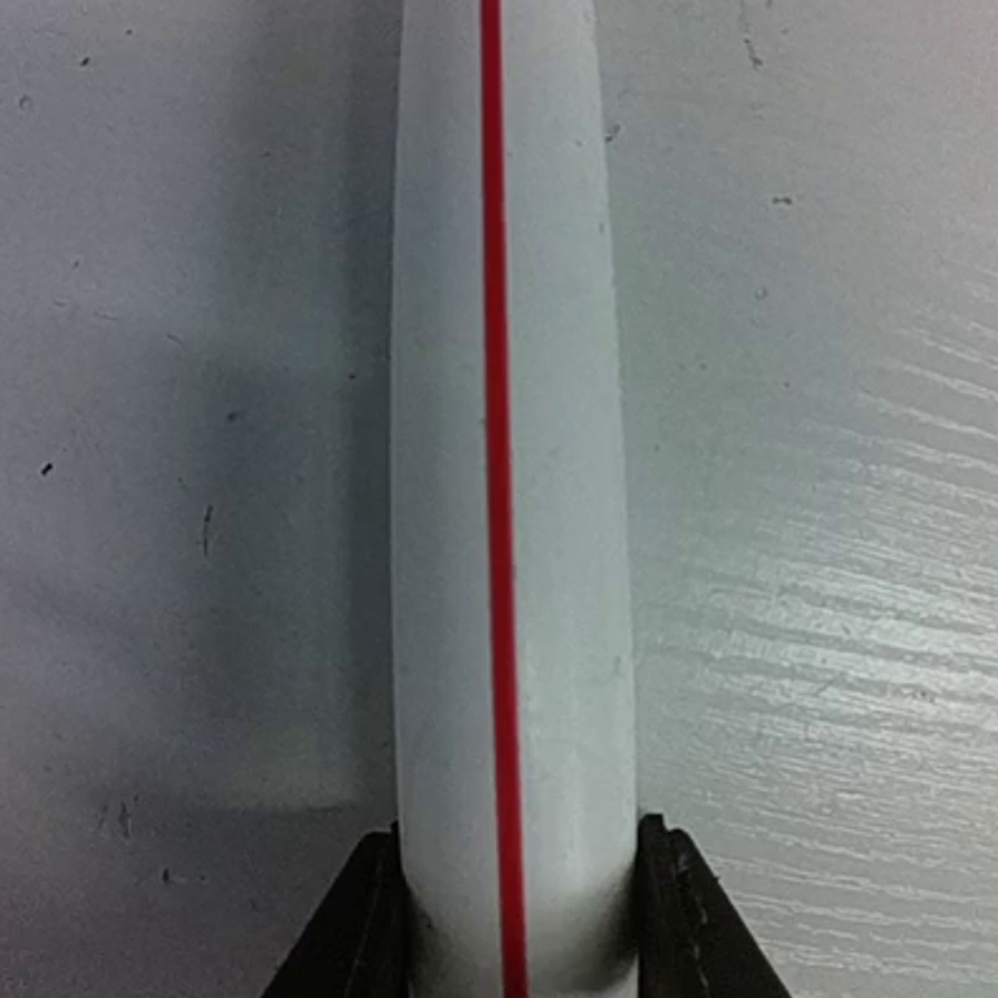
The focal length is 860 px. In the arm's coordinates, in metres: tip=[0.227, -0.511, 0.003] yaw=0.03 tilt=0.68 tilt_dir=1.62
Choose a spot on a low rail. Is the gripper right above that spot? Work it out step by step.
Low rail: at (507, 344)
Going straight down, the gripper lands at: (538, 855)
Offset right in the picture: about -0.003 m
Offset up in the picture: about 0.061 m
Picture right, in the arm's axes = (cos(yaw), sin(yaw)) = (cos(0.03), sin(0.03)) = (1.000, 0.030)
Picture up, in the arm's axes = (-sin(yaw), cos(yaw)) = (-0.030, 1.000)
Move = offset right * picture right + offset up * picture up = -0.003 * (1.000, 0.030) + 0.061 * (-0.030, 1.000) = (-0.005, 0.061) m
Target = tip + move = (0.227, -0.511) + (-0.005, 0.061) = (0.222, -0.450) m
Distance to move = sqrt((-0.005)^2 + 0.061^2) = 0.061 m
Lined up (within 0.02 m)? 0.061 >= 0.02, so no
